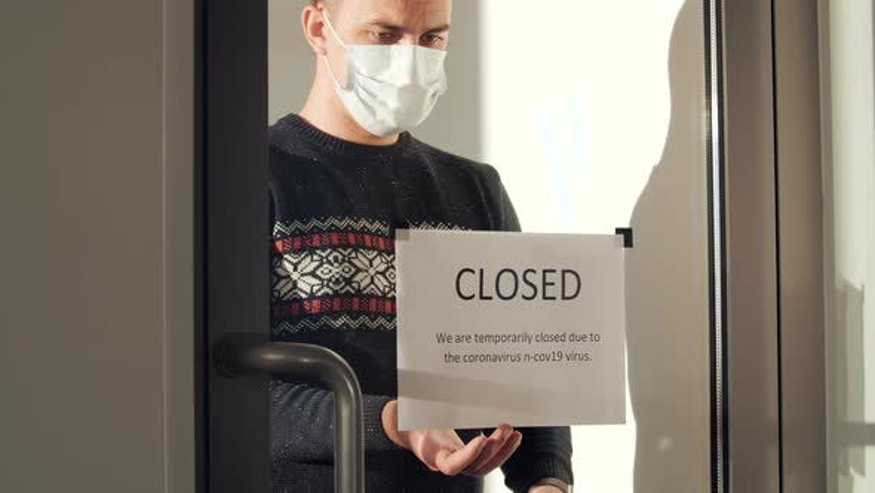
Which sits closer to the camera, point <576, 104> or point <243, 118>, in this frame?
Point <243, 118>.
Report the depth value at the medical face mask at pixel <389, 83>. Report lengths in metres.
1.3 metres.
Please verify whether the lens is less than 3 metres from the white sign at pixel <509, 328>.
Yep.
Checking: how far is point <739, 149> from my camera right now (metres)?
1.5 metres.
Depth of point <353, 135> from the viewer (metres)?
1.4 metres.
Q: distance between the medical face mask at pixel <389, 83> and the white sign at pixel <509, 328> (metres)?
0.3 metres.
What distance separates point <576, 104> from point <739, 149> (metres)?
0.2 metres.
